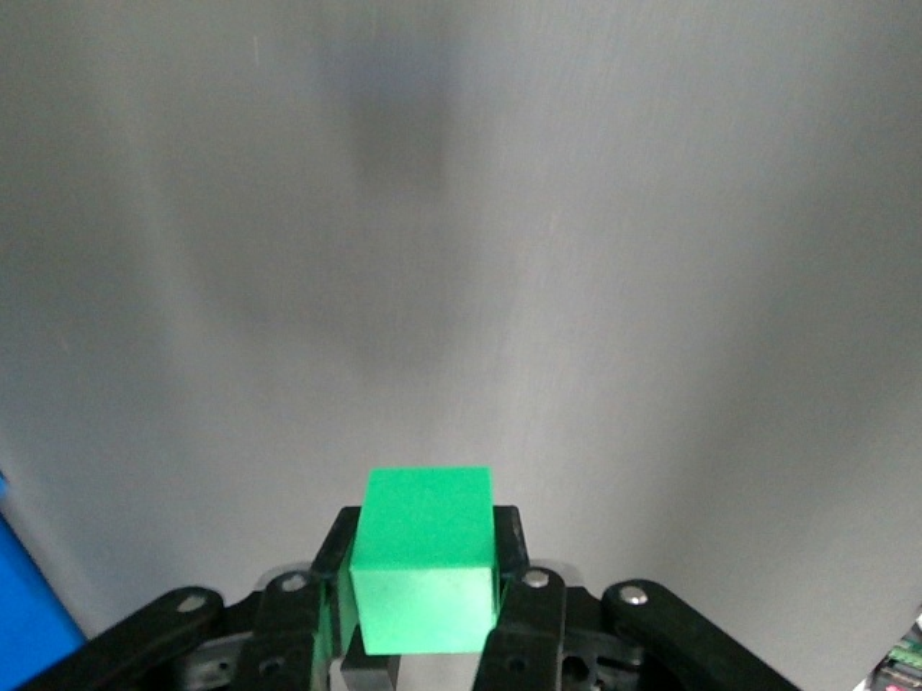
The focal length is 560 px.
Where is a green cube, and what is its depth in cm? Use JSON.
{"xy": [424, 554], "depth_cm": 13.5}
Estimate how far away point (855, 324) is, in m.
0.265
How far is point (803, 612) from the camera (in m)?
0.390
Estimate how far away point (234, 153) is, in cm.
23.3
